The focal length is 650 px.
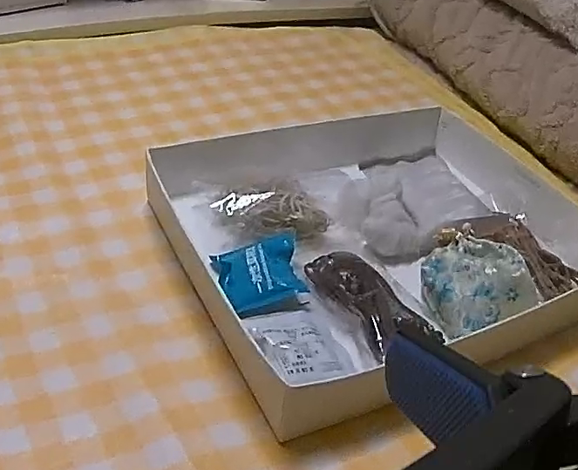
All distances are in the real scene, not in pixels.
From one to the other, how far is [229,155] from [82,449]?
11.66 inches

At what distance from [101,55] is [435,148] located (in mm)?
410

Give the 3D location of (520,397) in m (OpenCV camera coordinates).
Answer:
(0.037, 0.025, 0.095)

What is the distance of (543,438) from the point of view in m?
0.09

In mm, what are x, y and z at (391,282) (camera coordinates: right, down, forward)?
(77, 36, 484)

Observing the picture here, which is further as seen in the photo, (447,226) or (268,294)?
(447,226)

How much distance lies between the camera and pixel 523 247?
0.51 metres

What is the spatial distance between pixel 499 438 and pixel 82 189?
503 millimetres

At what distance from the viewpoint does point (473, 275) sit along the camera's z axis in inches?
17.57

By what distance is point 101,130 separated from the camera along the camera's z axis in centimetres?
61.8

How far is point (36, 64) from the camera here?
704 mm

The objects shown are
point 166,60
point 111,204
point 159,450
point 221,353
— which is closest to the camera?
point 159,450

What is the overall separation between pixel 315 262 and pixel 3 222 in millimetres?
248

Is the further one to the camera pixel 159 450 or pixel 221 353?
pixel 221 353

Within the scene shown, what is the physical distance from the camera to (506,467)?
0.08m

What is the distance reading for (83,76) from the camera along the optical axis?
0.70m

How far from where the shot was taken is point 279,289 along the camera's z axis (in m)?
0.44

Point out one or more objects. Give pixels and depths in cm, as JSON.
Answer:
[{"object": "shallow white box", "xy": [557, 312], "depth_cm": 42.8}, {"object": "floral drawstring pouch", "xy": [477, 286], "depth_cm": 44.3}, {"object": "blue packet", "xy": [255, 269], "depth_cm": 45.3}]
